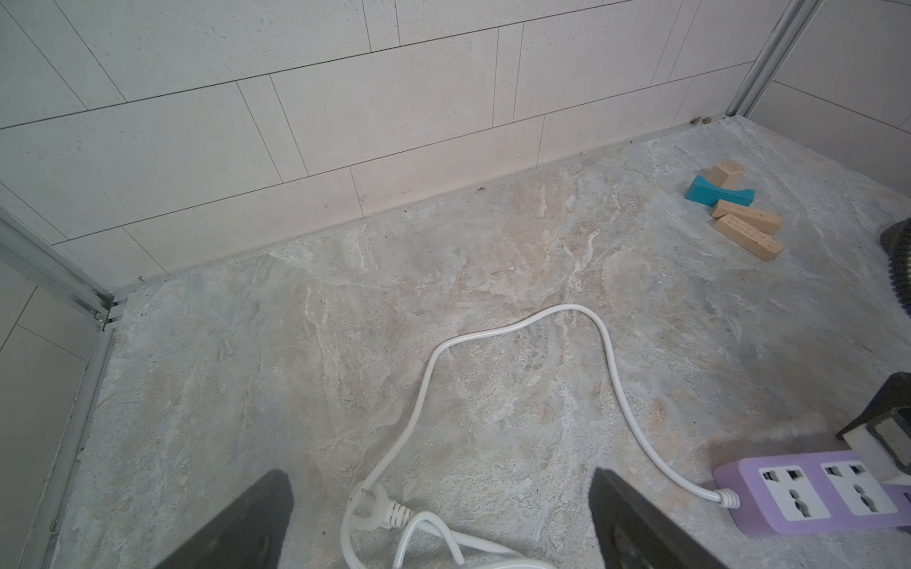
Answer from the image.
- required lateral move for the plug located at x=375, y=507: left
- the plug located at x=375, y=507 offset from the jaw tips along pointing direction (cm): 9.9
- wrist-cam vertical offset from the gripper's centerline to the lilac power strip located at x=813, y=492 (cm; count down as positive): +15.1
- the lilac power strip located at x=813, y=492 distance along gripper axis (cm): 9.5
- the lilac power strip located at x=813, y=492 sideways correction (cm; count right as positive): +29.0
